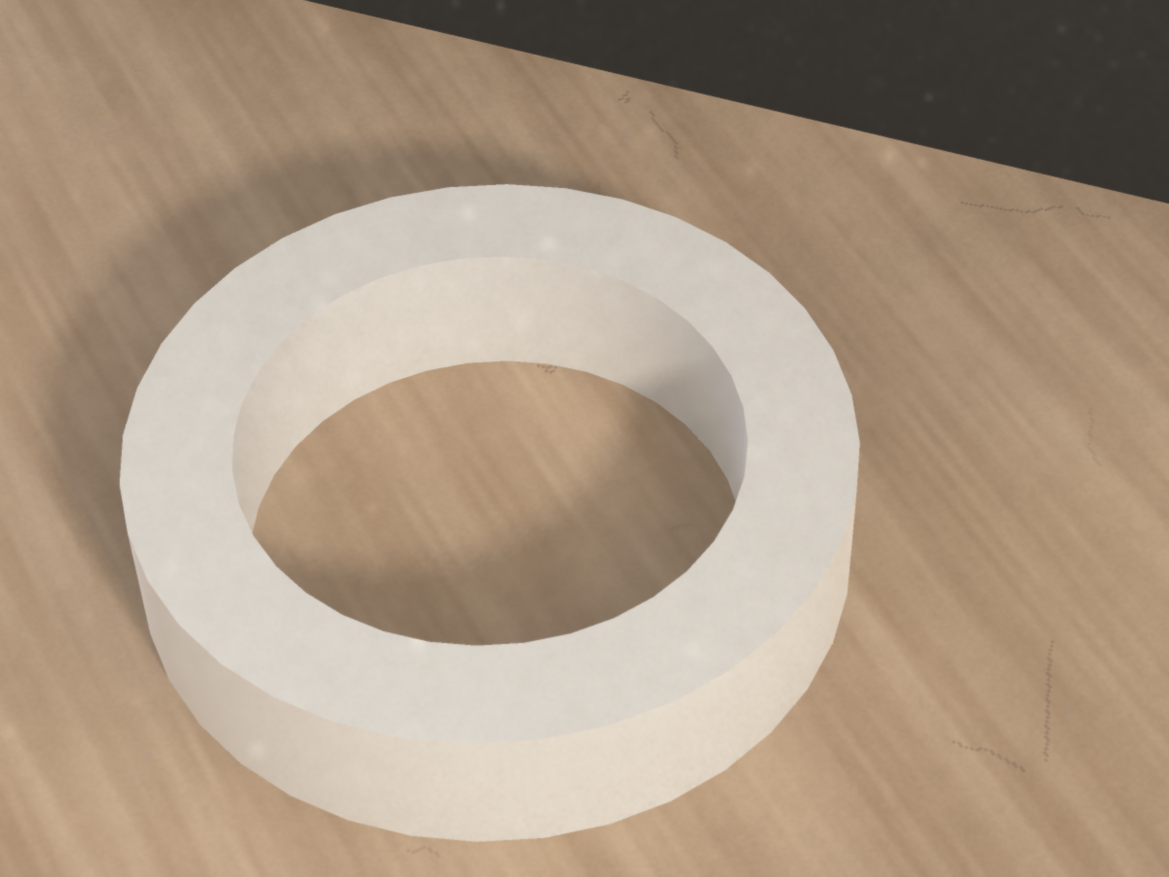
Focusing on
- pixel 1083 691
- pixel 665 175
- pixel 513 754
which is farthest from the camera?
pixel 665 175

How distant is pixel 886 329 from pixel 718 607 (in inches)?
3.36

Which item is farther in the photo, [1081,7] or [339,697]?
[1081,7]

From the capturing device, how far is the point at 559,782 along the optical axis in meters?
0.372

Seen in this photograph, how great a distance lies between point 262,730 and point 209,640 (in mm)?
15

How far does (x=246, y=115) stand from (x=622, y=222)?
89mm

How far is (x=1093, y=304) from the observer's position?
44.9 cm

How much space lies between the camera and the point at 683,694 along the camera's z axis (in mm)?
368

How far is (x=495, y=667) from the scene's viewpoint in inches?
14.63

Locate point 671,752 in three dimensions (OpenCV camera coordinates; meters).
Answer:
(0.012, 0.044, 0.376)

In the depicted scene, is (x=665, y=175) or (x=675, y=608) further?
(x=665, y=175)

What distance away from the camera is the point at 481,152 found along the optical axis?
475 millimetres

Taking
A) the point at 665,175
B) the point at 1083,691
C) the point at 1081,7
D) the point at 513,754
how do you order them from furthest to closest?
the point at 665,175 > the point at 1081,7 > the point at 1083,691 > the point at 513,754

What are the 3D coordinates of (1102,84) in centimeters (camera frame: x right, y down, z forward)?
(8.6, -5.9, 45.1)

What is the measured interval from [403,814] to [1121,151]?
174mm

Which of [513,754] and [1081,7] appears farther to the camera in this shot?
[1081,7]

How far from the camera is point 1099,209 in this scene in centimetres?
46.3

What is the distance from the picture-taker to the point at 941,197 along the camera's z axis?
46.6cm

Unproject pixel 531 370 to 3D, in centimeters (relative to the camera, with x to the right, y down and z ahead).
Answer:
(-0.9, -1.1, 44.1)

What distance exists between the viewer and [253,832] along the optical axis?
1.257 feet

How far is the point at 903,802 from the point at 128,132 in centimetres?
19.1

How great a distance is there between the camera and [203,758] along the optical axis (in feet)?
1.284

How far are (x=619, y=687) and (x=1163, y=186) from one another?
15.3cm
